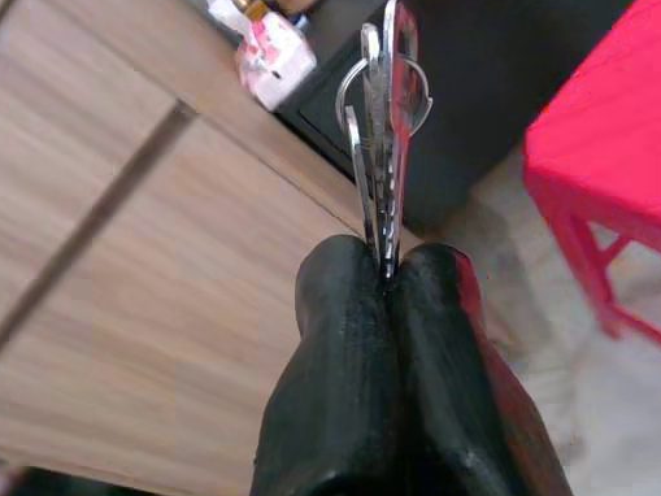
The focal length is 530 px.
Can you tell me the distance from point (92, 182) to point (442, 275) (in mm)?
527

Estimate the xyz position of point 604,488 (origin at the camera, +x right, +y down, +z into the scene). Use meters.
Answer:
(0.397, 0.349, 0.733)

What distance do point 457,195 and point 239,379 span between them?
0.464m

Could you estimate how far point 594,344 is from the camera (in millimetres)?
841

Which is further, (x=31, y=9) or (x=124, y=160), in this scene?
(x=124, y=160)

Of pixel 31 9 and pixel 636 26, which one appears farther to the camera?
pixel 636 26

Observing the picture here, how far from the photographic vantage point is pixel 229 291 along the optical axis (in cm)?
66.3

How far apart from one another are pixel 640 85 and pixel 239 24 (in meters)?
0.506

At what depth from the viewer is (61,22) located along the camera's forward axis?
0.451 metres

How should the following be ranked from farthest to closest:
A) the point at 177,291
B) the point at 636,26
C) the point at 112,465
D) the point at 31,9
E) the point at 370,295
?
the point at 112,465 → the point at 177,291 → the point at 636,26 → the point at 31,9 → the point at 370,295

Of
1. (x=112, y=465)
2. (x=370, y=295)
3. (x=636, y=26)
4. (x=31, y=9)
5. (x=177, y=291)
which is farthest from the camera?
(x=112, y=465)

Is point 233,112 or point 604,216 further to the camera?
point 233,112

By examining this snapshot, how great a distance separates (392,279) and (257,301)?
1.999ft

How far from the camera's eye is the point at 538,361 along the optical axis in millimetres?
892

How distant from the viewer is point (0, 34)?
1.457 ft

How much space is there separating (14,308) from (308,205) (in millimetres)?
352

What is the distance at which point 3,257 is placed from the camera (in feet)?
1.827

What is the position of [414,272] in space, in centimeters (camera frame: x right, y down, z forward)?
(1.4, 0.4, 8.6)

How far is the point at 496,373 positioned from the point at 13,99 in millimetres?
528

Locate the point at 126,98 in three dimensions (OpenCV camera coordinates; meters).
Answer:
(-0.191, -0.141, 0.500)

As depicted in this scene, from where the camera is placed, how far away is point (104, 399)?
0.711m

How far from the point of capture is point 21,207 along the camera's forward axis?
53.0 cm

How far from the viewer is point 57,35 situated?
0.456 metres
